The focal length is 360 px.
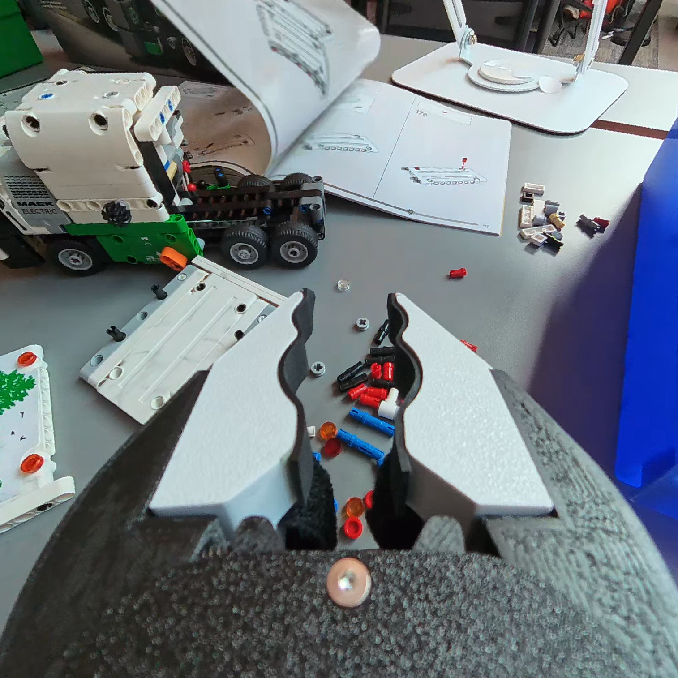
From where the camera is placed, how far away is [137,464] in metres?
0.072

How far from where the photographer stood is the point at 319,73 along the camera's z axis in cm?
29.6

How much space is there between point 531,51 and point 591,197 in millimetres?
1266

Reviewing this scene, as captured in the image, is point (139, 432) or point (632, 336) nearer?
point (139, 432)

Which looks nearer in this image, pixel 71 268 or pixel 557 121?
pixel 71 268

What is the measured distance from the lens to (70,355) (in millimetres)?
214

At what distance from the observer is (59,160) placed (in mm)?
184

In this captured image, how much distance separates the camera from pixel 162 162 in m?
0.203

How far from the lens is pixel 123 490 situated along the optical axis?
68mm

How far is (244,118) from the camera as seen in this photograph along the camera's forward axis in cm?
34.6

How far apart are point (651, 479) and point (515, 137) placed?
32.3 cm

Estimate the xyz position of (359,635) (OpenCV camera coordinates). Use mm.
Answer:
(3, 37, 45)

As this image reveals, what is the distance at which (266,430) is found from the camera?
78 millimetres

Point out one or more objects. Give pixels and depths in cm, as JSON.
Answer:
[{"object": "white ribbed panel", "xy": [176, 345], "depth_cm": 19.9}, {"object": "toy truck", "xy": [110, 182], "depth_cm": 19.3}, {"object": "green tree", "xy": [4, 393], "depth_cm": 19.4}, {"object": "lone red pin", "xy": [457, 273], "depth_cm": 22.9}]

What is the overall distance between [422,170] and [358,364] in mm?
194

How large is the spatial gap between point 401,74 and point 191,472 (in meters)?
0.495

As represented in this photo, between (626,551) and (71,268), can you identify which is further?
(71,268)

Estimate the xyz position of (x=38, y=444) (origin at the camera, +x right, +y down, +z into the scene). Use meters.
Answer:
(-0.141, 0.049, 0.177)
